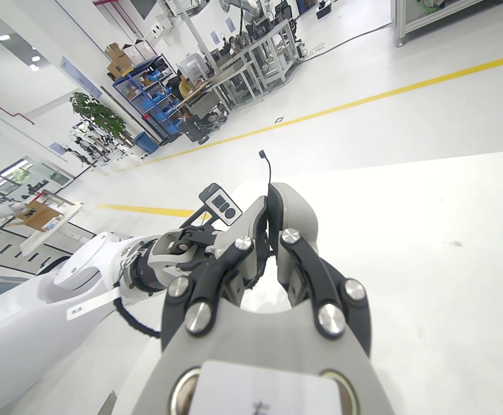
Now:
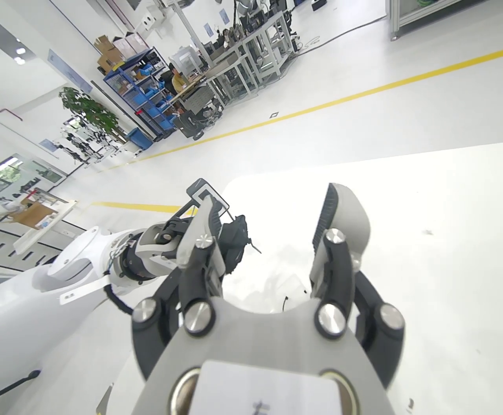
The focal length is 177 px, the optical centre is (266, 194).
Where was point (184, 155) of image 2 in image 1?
[189, 158]
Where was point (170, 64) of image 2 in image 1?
[178, 70]
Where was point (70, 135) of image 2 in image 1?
[78, 138]
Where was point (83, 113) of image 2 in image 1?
[92, 117]
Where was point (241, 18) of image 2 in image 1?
[247, 26]
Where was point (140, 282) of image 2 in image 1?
[150, 293]
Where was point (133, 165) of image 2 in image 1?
[139, 168]
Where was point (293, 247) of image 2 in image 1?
hidden
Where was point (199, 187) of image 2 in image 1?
[213, 192]
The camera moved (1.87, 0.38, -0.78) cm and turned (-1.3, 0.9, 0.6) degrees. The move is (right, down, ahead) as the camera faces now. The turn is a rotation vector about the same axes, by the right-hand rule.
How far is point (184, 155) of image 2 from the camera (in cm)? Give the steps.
Same point in image 1: (189, 158)
Lens distortion: small
With the camera's turn undone = (189, 158) rotated by (1.3, -0.9, -0.6) degrees = (185, 154)
Disparity in x = 185 - 184 = 1 px, too small to triangulate
Depth ≈ 321.8 cm
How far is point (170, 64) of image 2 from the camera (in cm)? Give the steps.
Same point in image 1: (178, 70)
Lens distortion: small
With the camera's turn undone = (178, 70) rotated by (1.3, -0.9, -0.6) degrees = (172, 64)
Disparity in x = 172 - 170 = 2 px, too small to triangulate
Depth ≈ 373.9 cm
